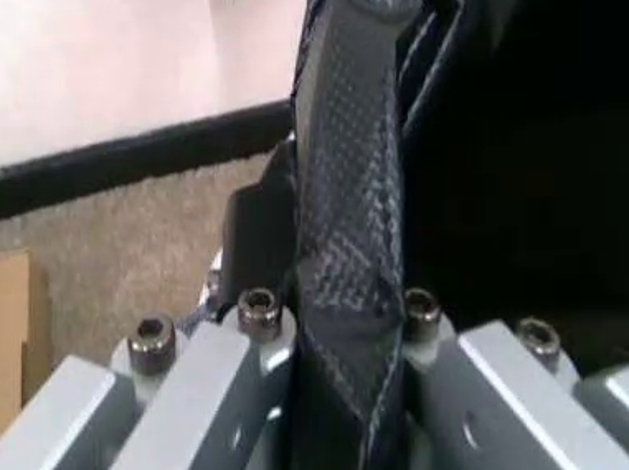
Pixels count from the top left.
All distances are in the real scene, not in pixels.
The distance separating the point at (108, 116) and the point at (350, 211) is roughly 18 inches.
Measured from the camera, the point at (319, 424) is 4 inches away.
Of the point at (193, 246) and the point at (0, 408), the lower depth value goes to the point at (0, 408).
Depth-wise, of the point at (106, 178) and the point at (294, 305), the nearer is the point at (294, 305).
